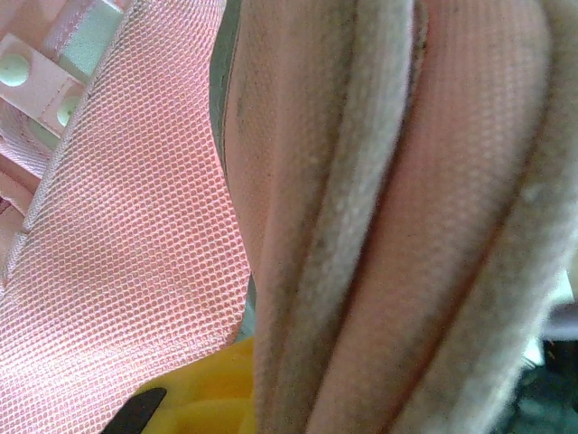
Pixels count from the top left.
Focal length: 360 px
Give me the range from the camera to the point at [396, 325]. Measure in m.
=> Approximately 0.052m.
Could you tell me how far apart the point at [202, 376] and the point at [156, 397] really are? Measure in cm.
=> They're about 1.0cm apart.
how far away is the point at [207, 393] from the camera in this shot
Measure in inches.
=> It's 2.5in away.
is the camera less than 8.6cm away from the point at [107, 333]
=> no
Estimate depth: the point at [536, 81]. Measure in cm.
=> Depth: 4.8cm.
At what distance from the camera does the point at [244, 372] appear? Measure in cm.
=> It's about 7.0cm away.
